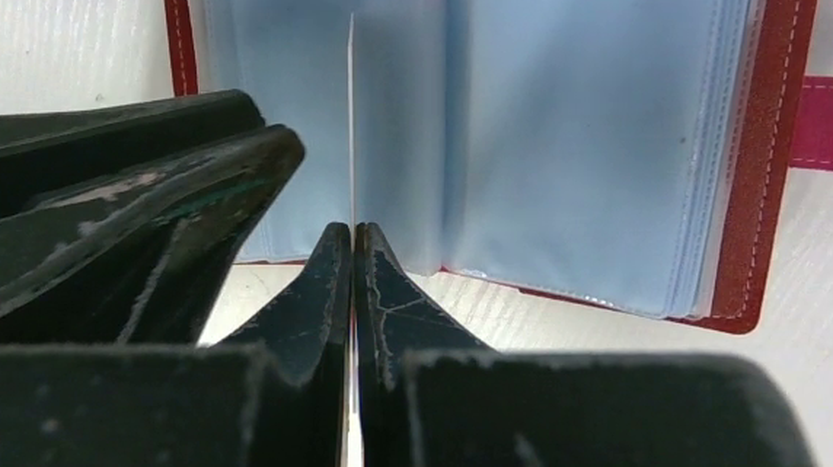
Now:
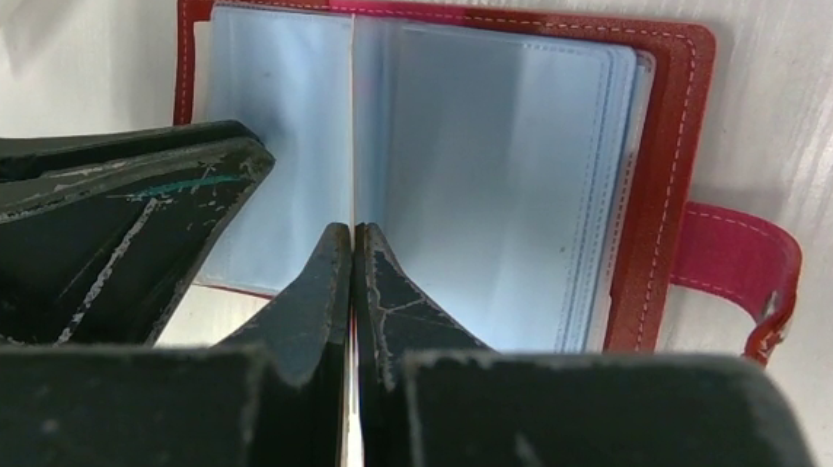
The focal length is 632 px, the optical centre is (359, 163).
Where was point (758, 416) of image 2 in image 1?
on the gripper
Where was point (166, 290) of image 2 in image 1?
moved
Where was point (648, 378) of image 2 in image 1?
on the gripper
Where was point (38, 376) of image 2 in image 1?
on the gripper
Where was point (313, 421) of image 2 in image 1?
on the gripper
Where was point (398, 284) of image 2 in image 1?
on the gripper
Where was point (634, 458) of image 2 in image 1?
on the gripper
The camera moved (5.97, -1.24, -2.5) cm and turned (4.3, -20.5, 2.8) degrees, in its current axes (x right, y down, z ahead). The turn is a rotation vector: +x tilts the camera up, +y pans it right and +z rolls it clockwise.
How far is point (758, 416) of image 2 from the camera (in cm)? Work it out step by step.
In image 1: it moves with the camera, so can't triangulate
Depth by eye ≈ 3.2 cm
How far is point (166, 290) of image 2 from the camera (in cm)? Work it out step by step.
In image 1: it moved, so can't triangulate
Depth by eye ≈ 18.4 cm
